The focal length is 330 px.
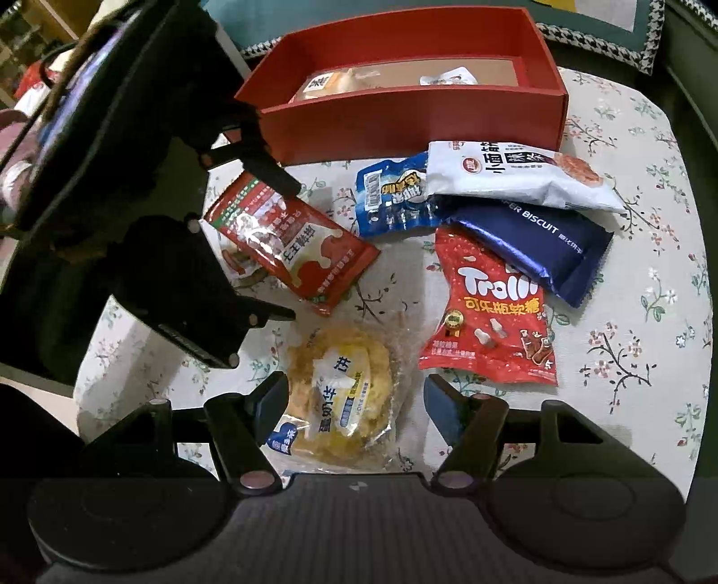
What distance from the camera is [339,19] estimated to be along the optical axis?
363 millimetres

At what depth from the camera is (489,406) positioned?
0.087m

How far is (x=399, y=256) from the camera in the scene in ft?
0.757

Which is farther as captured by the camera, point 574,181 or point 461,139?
point 461,139

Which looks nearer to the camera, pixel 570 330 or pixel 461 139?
pixel 570 330

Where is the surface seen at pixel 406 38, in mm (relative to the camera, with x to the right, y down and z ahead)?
(53, -301, 292)

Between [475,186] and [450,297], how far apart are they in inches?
2.77

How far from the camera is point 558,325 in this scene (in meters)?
0.181

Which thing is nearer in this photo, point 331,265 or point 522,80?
point 331,265

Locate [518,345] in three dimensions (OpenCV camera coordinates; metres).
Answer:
(0.087, 0.023, 0.168)

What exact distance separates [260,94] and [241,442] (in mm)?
342

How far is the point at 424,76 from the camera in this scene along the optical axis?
11.68 inches

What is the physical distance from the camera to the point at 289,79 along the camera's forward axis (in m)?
0.325

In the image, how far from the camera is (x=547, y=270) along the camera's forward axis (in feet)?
0.554

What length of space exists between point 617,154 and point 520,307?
0.187m

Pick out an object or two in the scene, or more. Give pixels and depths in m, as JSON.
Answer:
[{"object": "blue pouch", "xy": [395, 198], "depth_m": 0.230}, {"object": "red box", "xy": [413, 121], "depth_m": 0.220}]

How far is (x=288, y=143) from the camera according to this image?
26.8cm

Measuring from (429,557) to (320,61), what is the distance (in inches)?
18.15
